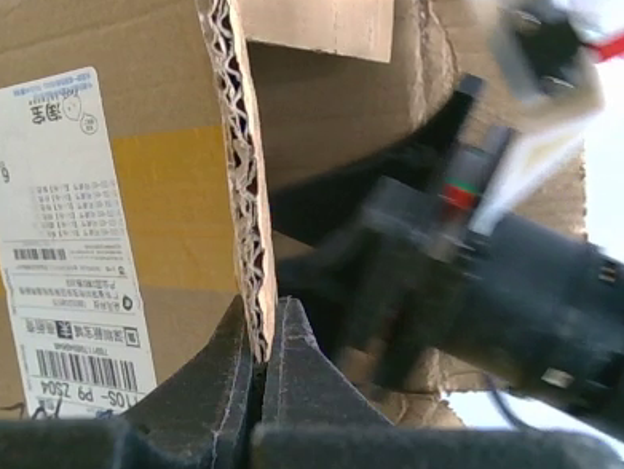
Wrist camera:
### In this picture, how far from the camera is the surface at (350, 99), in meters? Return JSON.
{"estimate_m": 0.311}

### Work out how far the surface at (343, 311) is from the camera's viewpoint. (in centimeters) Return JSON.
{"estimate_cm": 19.6}

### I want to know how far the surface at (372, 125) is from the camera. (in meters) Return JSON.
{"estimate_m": 0.309}

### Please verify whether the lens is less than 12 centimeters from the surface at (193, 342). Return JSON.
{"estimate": false}

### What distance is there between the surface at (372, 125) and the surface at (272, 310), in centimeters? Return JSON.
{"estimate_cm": 20.5}

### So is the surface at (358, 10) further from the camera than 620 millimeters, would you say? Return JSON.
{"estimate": false}

